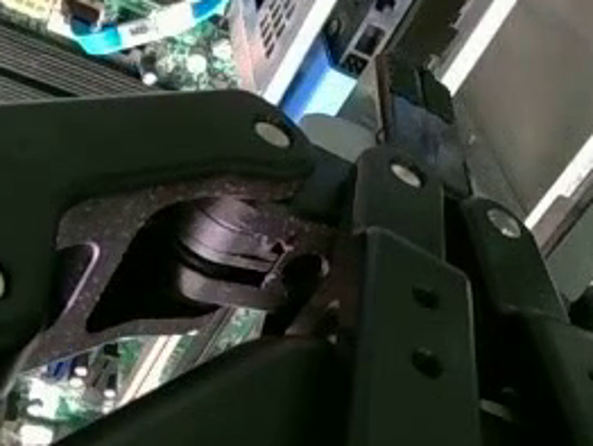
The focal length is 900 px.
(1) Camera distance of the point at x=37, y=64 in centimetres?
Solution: 35.8 centimeters
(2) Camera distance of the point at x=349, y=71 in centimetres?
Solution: 22.6 centimeters
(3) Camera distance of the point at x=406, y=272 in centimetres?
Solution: 9.7 centimeters
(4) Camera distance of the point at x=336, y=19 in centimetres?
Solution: 23.1 centimeters
